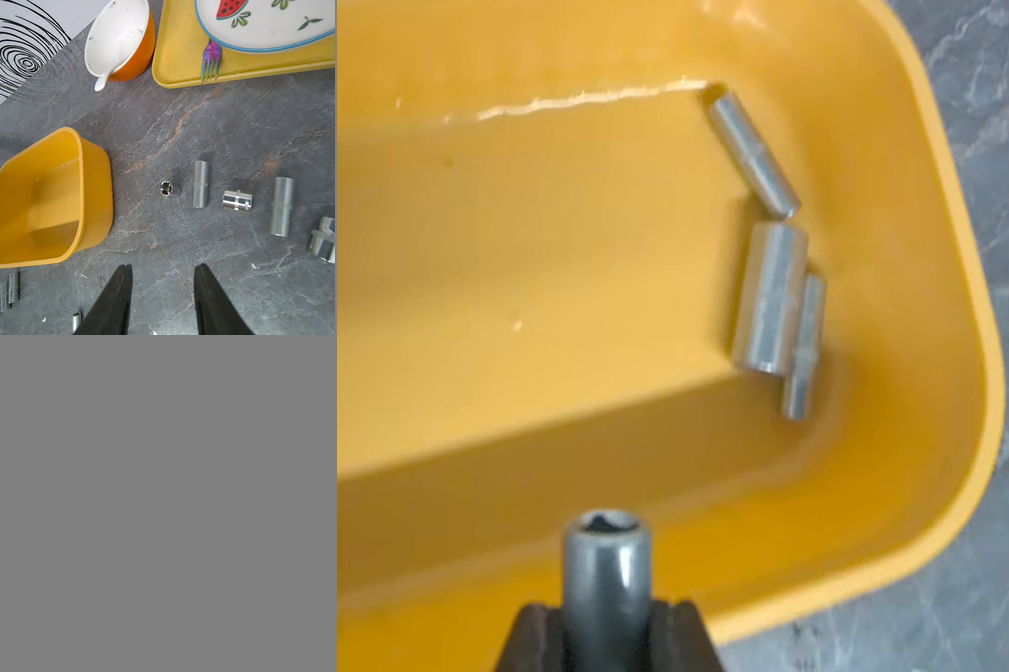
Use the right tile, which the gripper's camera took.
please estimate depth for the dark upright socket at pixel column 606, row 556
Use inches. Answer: About 3.5 inches.
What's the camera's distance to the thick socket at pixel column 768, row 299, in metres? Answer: About 0.234 metres.
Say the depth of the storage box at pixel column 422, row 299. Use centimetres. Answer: About 21.5 centimetres.
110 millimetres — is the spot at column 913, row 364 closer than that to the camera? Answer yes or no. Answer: No.
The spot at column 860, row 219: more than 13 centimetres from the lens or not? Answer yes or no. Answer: Yes.
